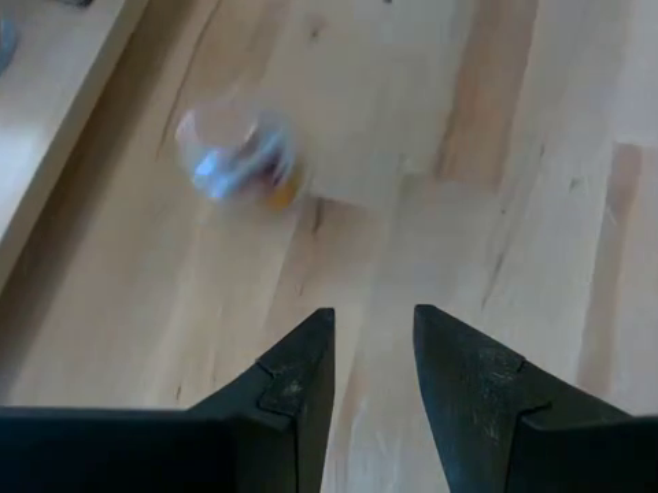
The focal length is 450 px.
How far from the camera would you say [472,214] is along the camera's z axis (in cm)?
19.9

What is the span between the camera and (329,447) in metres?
0.182

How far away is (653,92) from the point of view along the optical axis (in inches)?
7.88

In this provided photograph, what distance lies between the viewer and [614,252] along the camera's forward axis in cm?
18.4

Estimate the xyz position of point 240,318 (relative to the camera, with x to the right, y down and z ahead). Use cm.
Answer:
(-4.1, 3.3, 20.5)

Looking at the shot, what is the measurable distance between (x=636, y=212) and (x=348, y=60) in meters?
0.154

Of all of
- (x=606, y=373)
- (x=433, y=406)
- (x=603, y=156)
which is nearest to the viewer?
(x=433, y=406)

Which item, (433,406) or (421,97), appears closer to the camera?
(433,406)

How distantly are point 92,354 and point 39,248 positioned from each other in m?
0.069

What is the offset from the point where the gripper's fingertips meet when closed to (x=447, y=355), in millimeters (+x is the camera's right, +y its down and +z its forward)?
(12, 0, -28)

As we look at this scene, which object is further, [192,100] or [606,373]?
[192,100]

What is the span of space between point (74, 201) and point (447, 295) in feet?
0.657

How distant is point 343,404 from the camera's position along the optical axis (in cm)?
18.6

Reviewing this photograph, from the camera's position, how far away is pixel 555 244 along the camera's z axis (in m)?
0.189

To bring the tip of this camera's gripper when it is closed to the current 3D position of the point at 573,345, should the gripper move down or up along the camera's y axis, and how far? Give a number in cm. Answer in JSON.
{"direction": "down", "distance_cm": 2.0}

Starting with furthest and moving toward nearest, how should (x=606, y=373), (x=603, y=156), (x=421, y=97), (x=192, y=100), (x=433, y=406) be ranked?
(x=192, y=100)
(x=421, y=97)
(x=603, y=156)
(x=606, y=373)
(x=433, y=406)

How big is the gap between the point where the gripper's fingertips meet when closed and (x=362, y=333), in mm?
86

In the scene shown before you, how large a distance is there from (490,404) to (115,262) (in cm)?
20.7

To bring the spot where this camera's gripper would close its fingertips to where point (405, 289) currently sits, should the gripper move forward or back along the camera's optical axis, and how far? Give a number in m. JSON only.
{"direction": "forward", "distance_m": 0.086}

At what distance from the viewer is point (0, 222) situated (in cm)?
19.1

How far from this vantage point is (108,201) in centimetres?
23.6

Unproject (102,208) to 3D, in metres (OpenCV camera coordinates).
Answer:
(-0.121, -0.020, 0.235)

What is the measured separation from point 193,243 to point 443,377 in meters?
0.164

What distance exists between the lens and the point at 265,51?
246 mm

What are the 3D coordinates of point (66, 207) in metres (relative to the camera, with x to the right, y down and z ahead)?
(-0.142, -0.021, 0.240)

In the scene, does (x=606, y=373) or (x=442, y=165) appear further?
(x=442, y=165)

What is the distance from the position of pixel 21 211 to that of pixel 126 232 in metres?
0.047
